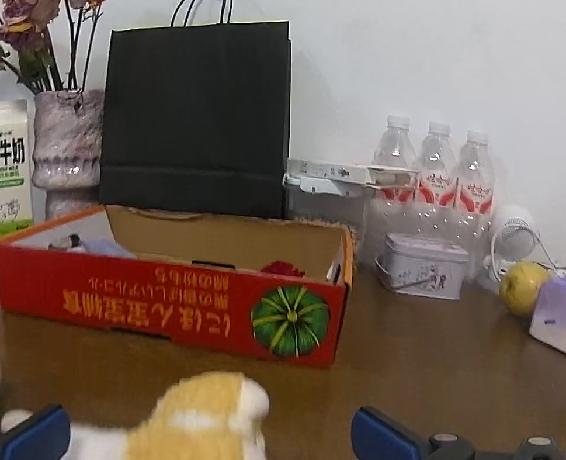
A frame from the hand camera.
pixel (396, 124) camera depth: 60.7 centimeters.
far object pixel (134, 172) vs pixel (87, 83): Pixel (87, 83).
est. distance pixel (206, 49) to pixel (134, 172): 19.6 centimeters.
pixel (206, 49) range from camera: 53.6 centimeters.
pixel (26, 65) camera distance: 54.4 centimeters.
pixel (120, 370) behind pixel (391, 458) (depth): 19.4 centimeters.
